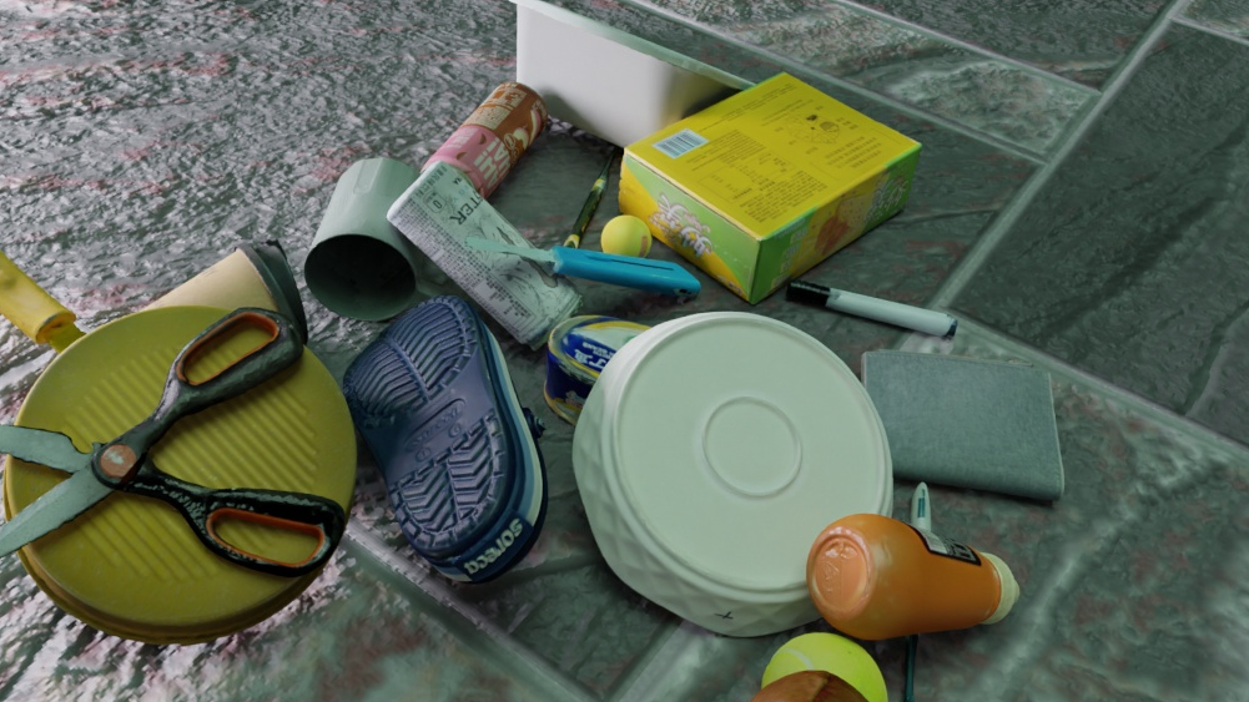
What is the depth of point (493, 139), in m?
0.96
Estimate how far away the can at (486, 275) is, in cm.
82.3
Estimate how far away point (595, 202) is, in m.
0.98
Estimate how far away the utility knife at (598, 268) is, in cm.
82.7
